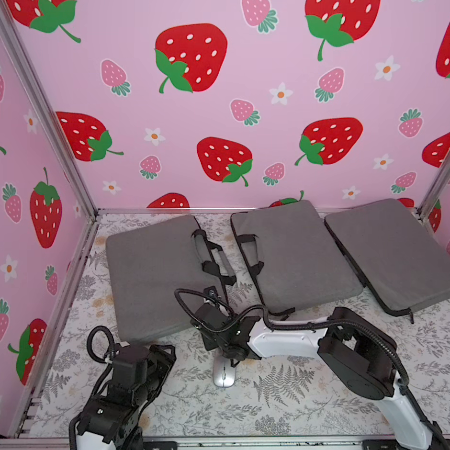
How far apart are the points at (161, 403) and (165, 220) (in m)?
0.600
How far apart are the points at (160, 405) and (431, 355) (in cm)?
69.9
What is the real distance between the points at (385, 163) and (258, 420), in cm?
85.9
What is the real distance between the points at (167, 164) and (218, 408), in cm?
74.0
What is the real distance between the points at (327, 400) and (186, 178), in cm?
79.0
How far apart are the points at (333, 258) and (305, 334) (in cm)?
52.9
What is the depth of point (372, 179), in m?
1.175
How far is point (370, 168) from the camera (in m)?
1.149
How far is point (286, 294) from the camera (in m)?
0.968
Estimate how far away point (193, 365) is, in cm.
89.0
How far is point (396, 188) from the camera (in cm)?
121.1
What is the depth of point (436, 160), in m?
1.119
